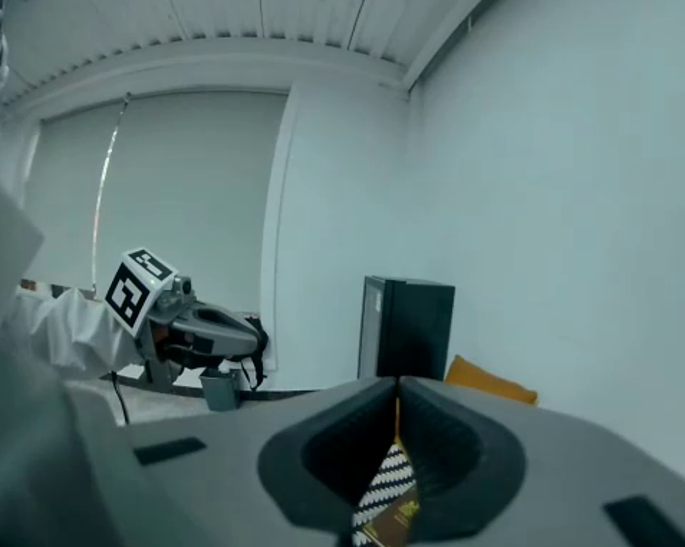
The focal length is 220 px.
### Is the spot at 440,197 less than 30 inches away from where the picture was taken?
no

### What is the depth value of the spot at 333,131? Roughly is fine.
approx. 60 inches

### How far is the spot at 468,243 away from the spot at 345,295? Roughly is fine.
approx. 37 inches

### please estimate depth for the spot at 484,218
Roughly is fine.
approx. 32 inches

